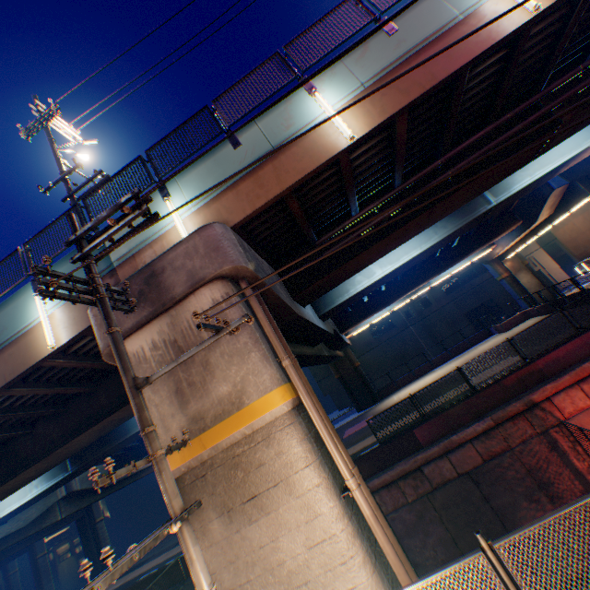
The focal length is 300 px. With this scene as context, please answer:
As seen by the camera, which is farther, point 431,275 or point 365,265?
point 431,275

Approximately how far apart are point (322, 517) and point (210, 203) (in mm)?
7690

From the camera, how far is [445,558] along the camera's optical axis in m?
12.0

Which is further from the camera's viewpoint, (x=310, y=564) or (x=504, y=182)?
(x=504, y=182)

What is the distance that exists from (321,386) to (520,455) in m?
35.5

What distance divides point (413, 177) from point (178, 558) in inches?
795

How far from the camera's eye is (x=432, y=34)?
7.48 metres

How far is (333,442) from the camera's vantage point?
19.5 ft

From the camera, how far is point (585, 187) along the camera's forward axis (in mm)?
19500

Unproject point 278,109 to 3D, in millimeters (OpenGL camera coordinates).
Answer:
(-447, 5151, -8180)

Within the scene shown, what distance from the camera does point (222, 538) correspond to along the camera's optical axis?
18.6 ft

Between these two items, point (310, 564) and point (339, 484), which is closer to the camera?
point (310, 564)

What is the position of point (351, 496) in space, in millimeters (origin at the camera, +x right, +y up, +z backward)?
(1180, -4193, -6141)

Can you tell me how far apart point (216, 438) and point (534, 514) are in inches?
535

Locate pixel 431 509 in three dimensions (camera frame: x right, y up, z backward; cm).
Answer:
(579, -906, -1247)

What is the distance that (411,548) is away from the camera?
12367mm

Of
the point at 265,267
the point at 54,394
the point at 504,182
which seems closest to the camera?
the point at 265,267

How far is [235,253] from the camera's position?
6.98 metres

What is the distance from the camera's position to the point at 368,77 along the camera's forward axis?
766 cm

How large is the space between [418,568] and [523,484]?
5.50m

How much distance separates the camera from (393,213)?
33.0ft

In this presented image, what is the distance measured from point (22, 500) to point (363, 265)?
24.7 metres

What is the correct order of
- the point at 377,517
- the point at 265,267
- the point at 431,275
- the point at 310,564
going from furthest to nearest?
the point at 431,275
the point at 265,267
the point at 377,517
the point at 310,564
